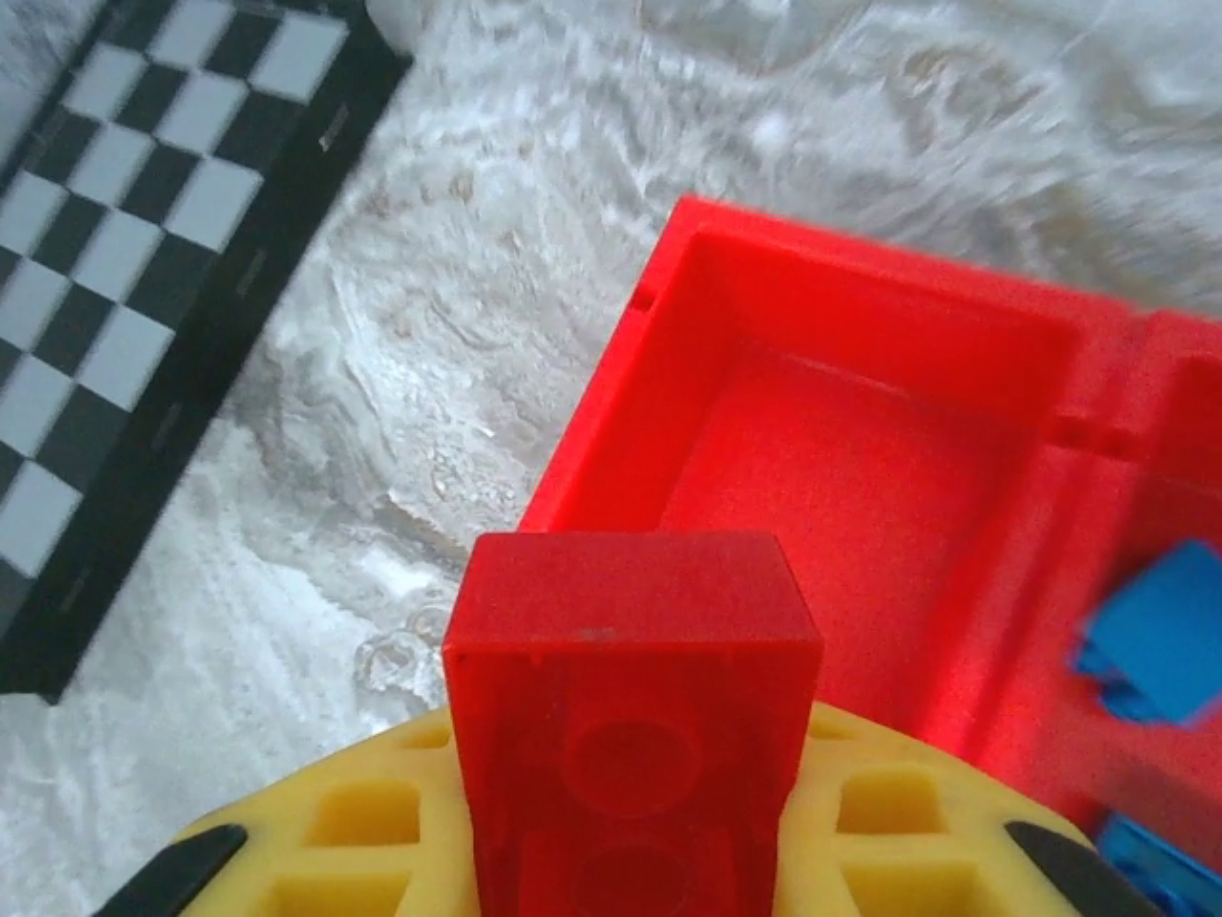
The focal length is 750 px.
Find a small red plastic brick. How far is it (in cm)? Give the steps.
Pixel: (631, 673)
Endpoints: (455, 725), (804, 725)
Apparent size = 804 − 455 = 349 px
Real size ≈ 2.9 cm
Distance = focal length × real size ÷ apparent size = 750 × 2.9 ÷ 349 = 6.2 cm
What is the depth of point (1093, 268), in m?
0.25
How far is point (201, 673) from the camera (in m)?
0.32
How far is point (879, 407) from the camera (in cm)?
25.8
